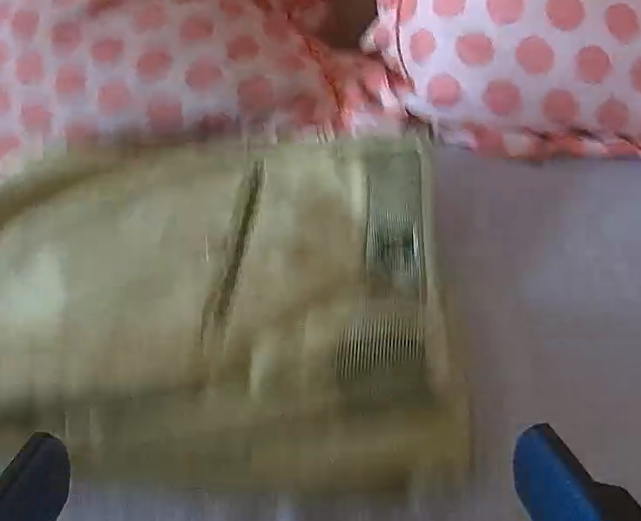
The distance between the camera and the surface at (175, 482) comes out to 7.3 inches.
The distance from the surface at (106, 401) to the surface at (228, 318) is 2.7 inches.
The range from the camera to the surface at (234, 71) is 15.7 inches.
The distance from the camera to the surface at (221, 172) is 12.7 inches.
